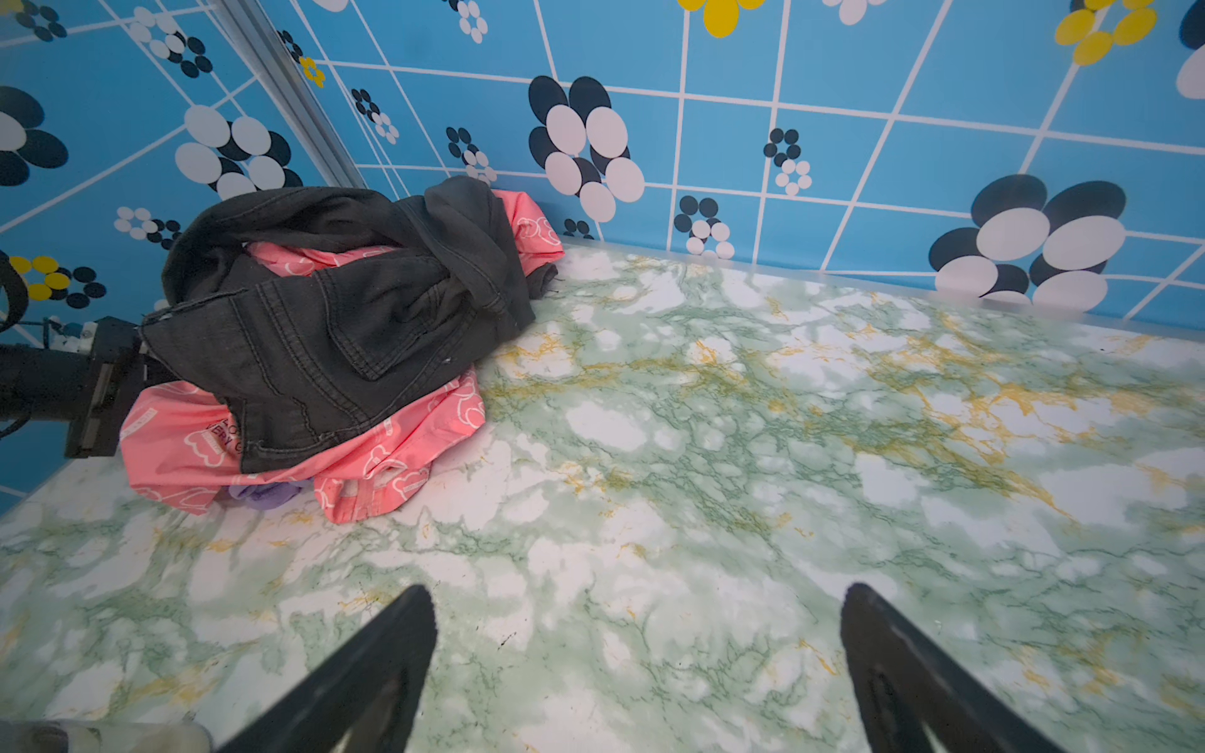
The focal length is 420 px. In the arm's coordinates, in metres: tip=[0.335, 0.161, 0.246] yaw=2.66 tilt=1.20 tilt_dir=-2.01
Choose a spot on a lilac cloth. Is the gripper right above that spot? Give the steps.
Lilac cloth: at (270, 495)
Where the gripper would land: (664, 710)
Error right in the picture ≈ -0.349 m
Error up in the picture ≈ 0.149 m
Picture right, in the arm's axes = (cos(yaw), sin(yaw)) = (cos(2.66), sin(2.66)) = (-0.886, 0.463)
Picture up, in the arm's axes = (-sin(yaw), cos(yaw)) = (-0.463, -0.886)
Move = error right · picture right + error up · picture up = -0.349 · (-0.886, 0.463) + 0.149 · (-0.463, -0.886) = (0.240, -0.294) m
Goal = tip + move = (0.335, 0.161) + (0.240, -0.294) = (0.575, -0.133) m
Length of the move = √(0.240² + (-0.294)²) = 0.380 m
Lined up (within 0.02 m)? 0.380 ≥ 0.02, so no
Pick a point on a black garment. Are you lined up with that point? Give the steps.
Black garment: at (315, 351)
Where the gripper would land: (664, 710)
Error right in the picture ≈ -0.267 m
Error up in the picture ≈ 0.213 m
Picture right, in the arm's axes = (cos(yaw), sin(yaw)) = (cos(2.66), sin(2.66)) = (-0.886, 0.463)
Picture up, in the arm's axes = (-sin(yaw), cos(yaw)) = (-0.463, -0.886)
Move = error right · picture right + error up · picture up = -0.267 · (-0.886, 0.463) + 0.213 · (-0.463, -0.886) = (0.138, -0.312) m
Goal = tip + move = (0.335, 0.161) + (0.138, -0.312) = (0.473, -0.151) m
Length of the move = √(0.138² + (-0.312)²) = 0.341 m
Lined up (within 0.02 m)? 0.341 ≥ 0.02, so no
